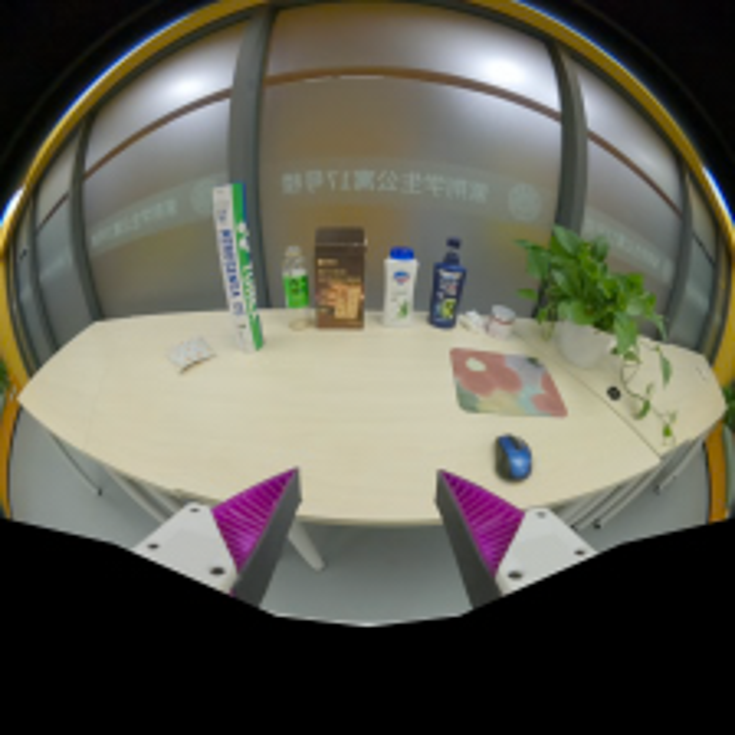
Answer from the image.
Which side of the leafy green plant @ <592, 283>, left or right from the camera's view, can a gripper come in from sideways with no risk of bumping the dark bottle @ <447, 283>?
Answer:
right
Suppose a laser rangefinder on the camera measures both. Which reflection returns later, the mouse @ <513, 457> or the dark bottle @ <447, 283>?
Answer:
the dark bottle
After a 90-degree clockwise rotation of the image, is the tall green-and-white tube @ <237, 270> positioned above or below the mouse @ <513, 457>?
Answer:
above
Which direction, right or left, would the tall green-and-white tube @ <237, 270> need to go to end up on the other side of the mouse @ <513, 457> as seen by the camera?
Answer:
right
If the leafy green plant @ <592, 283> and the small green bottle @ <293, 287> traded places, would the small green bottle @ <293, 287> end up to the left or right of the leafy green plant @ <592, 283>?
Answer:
right
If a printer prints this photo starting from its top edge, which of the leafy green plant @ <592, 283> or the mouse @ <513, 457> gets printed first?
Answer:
the leafy green plant
